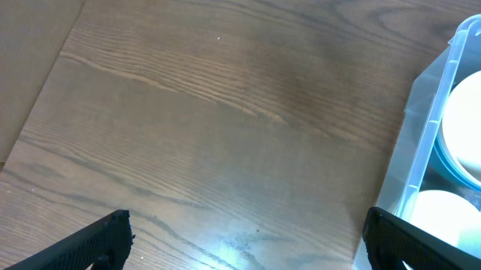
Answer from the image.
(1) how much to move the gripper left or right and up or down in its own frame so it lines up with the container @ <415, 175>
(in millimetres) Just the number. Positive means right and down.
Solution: +191, +85
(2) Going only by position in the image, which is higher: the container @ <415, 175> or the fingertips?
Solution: the container @ <415, 175>
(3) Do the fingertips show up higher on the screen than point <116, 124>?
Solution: no
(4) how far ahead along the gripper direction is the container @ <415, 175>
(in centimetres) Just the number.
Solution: 14.8
